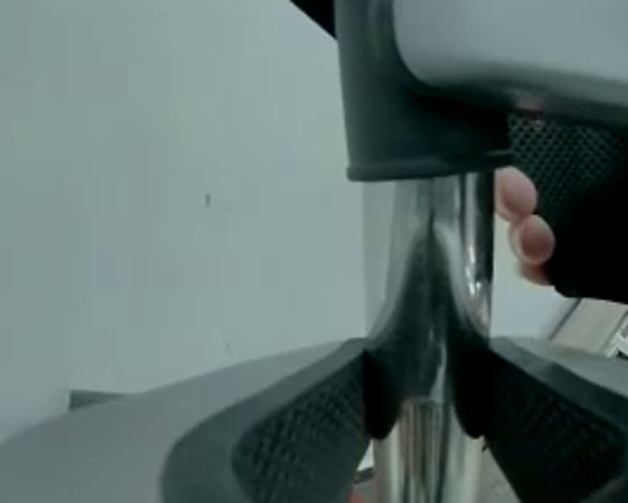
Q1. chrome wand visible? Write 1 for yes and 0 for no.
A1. 1

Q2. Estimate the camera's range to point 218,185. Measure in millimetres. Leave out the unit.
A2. 296

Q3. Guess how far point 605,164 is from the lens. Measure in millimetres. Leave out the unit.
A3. 93

